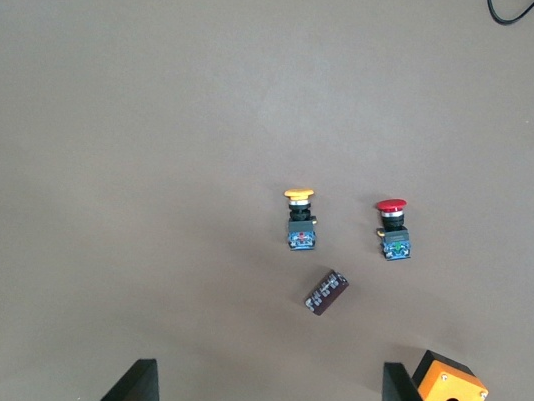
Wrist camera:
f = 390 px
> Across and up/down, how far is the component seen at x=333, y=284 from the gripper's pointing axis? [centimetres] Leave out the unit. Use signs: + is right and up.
[6.0, -5.4]
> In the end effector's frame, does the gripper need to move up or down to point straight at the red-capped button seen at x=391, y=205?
up
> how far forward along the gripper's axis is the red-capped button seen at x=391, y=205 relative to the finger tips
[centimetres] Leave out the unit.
35.2
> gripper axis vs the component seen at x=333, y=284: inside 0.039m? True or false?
False.
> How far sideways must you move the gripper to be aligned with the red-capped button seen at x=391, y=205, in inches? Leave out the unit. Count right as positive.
5.3
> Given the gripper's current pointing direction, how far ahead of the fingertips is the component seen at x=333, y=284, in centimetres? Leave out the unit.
36.0
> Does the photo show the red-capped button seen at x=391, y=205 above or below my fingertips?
Above.
